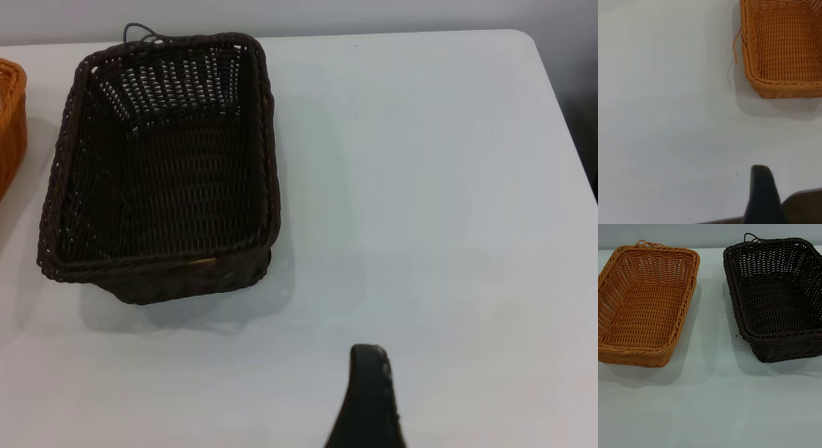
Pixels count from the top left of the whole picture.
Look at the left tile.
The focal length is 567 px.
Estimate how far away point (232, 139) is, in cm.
63.7
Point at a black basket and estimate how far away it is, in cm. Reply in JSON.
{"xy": [163, 162], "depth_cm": 62.0}
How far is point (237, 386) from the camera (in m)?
0.481
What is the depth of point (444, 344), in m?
0.497
